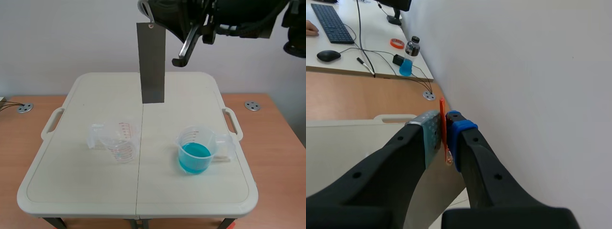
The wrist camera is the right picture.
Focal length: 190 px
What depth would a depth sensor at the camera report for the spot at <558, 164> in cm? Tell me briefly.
Somewhere near 58.9 cm.
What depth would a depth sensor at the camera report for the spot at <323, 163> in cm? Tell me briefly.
Somewhere near 38.4 cm.
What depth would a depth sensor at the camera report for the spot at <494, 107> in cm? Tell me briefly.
Somewhere near 79.3 cm.
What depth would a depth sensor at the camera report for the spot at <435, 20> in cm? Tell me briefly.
Somewhere near 112.6 cm.
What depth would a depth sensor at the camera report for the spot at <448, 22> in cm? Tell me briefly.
Somewhere near 102.5 cm.
